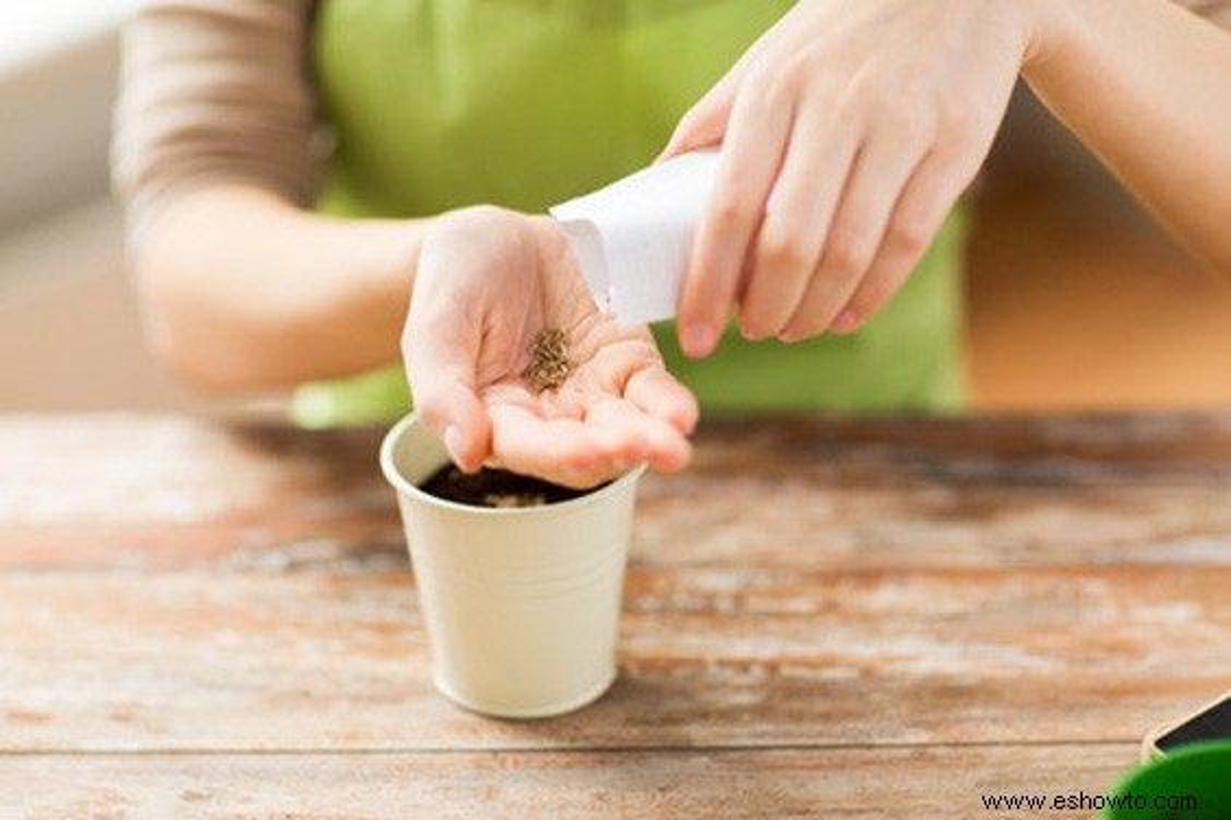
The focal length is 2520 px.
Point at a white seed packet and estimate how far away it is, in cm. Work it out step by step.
Pixel: (640, 236)
Opposite edges: (599, 308), (695, 151)
Span in pixels = √((695 - 599)² + (308 - 151)²) = 184 px
True span ≈ 6.5 cm
Depth = focal length · true span / span in pixels = 2520 · 6.5 / 184 = 89.0 cm
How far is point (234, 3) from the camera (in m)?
1.252
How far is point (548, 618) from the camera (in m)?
0.986
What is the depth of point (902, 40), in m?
0.903
